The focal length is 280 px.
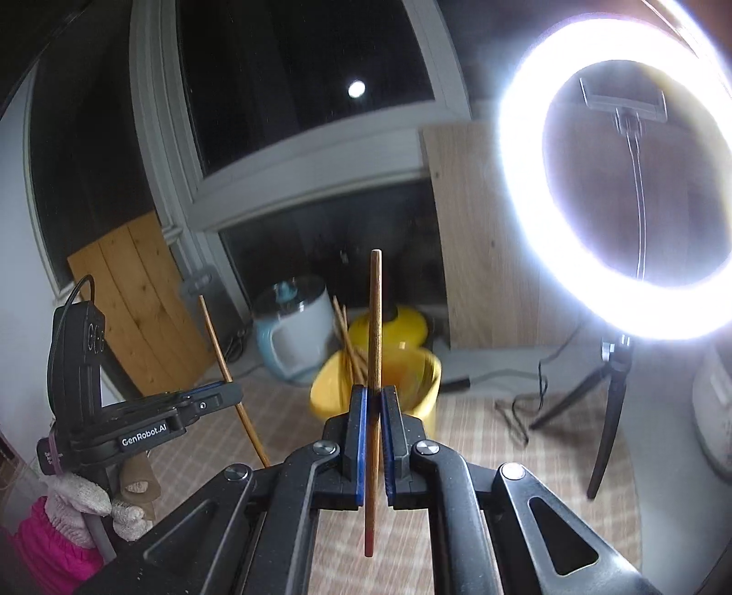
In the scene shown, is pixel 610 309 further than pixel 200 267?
No

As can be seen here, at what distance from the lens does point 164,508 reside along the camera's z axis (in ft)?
1.028

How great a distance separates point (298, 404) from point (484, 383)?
0.338m

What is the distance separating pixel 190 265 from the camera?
0.678m

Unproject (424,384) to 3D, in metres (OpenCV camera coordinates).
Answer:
(0.066, 0.078, 0.323)

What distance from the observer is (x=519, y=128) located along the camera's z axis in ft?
0.564

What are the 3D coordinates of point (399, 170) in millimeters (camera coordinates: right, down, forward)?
(55, -262, 447)

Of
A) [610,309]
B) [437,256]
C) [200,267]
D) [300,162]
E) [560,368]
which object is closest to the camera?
[610,309]

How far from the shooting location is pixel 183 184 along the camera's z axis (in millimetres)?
570

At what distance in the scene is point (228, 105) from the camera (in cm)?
46.1

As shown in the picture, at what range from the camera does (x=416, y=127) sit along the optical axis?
39.6cm

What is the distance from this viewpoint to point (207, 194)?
58.0 cm

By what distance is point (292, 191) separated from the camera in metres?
0.522

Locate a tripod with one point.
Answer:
(613,413)

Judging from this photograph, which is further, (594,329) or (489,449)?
(594,329)

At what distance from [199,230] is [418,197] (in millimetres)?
578

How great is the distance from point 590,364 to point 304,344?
55.8 centimetres

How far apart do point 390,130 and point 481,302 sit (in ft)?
1.143
